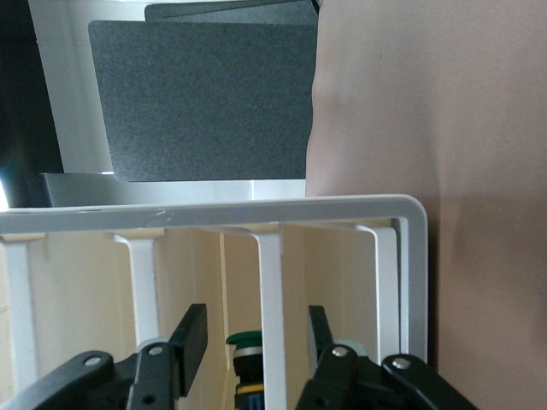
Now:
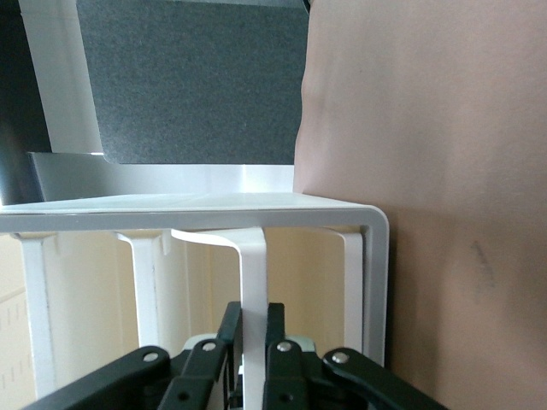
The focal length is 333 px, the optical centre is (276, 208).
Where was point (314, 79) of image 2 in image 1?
[326, 78]
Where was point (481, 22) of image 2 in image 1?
out of view
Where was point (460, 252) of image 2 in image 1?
[533, 239]
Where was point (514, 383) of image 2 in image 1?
out of view
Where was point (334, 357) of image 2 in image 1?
on the gripper
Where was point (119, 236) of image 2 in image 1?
[115, 237]
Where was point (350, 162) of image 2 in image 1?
[372, 157]
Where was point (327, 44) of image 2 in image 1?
[340, 39]
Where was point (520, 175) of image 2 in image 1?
out of view
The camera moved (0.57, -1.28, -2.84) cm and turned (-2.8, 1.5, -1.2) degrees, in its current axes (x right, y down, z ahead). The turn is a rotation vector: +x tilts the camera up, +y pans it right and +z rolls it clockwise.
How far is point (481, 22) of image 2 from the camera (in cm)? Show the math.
In image 1: out of view, so can't triangulate
Estimated depth ≈ 13.6 cm
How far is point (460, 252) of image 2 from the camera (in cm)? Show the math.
In image 1: (533, 239)
Lens distortion: small
Corrected for the turn = (533, 239) rotated by (2.8, -1.5, 1.2) degrees = (518, 227)
Parallax in x = 518 − 460 = 58 px
Pixels from centre = 518 − 276 = 242 px
Depth = (focal length × move right − pixels from centre × move ahead) ÷ parallax = (333 × 0.57 − 242 × (-2.84)) ÷ 58 = (189.81 − (-687.28)) ÷ 58 = 877.09 ÷ 58 = 15.1 cm
